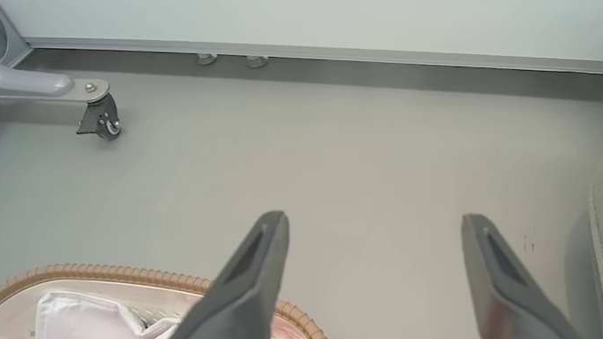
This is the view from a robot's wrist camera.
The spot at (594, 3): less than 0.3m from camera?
no

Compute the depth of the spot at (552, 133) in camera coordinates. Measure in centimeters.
56cm

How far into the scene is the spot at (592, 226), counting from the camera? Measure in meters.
0.34m

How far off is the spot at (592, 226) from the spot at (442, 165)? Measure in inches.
9in

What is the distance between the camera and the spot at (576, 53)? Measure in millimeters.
532mm

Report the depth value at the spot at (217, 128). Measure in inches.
27in

